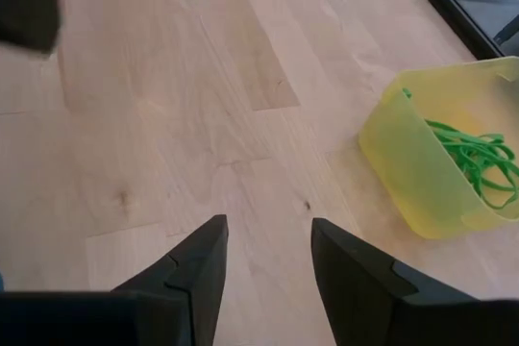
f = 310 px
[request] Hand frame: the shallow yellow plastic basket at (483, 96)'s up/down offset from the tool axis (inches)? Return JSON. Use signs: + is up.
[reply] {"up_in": 0.7}
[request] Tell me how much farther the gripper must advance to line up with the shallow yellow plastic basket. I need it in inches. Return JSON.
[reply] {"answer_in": 9.5}
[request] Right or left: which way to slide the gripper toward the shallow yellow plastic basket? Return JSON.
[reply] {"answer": "right"}
